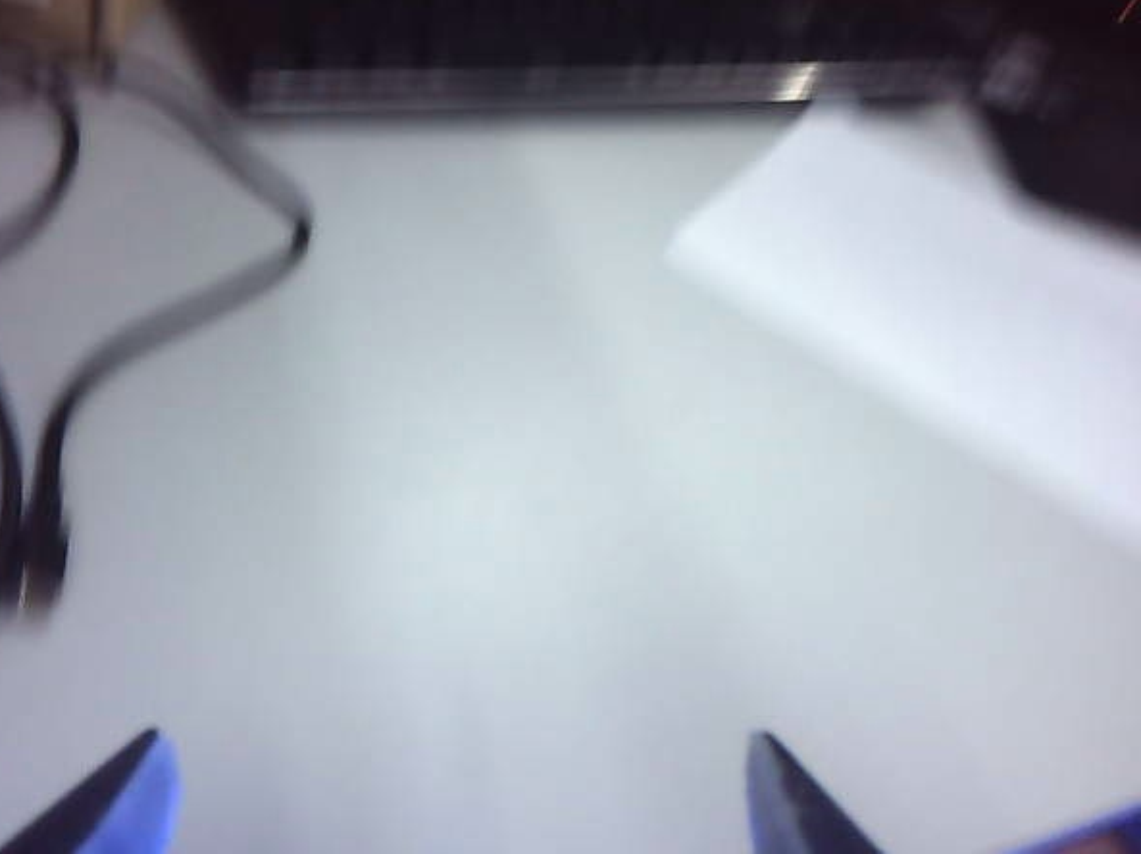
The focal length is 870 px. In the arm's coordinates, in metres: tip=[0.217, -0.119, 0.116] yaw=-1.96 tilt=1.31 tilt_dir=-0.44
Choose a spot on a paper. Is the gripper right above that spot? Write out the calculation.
Paper: pixel (930, 306)
Where the gripper would land: below the image
Error right in the image ~ 0.202 m
Error up in the image ~ 0.263 m
Image right, in the arm's axes = (cos(yaw), sin(yaw)) = (cos(-1.96), sin(-1.96)) = (-0.379, -0.925)
Image up, in the arm's axes = (-sin(yaw), cos(yaw)) = (0.925, -0.379)
Move = error right * image right + error up * image up = 0.202 * (-0.379, -0.925) + 0.263 * (0.925, -0.379) = (0.167, -0.287) m
Goal = tip + move = (0.217, -0.119) + (0.167, -0.287) = (0.384, -0.406) m
Distance to move = sqrt(0.167**2 + (-0.287)**2) = 0.332 m
Lined up (within 0.02 m)? 0.332 >= 0.02, so no
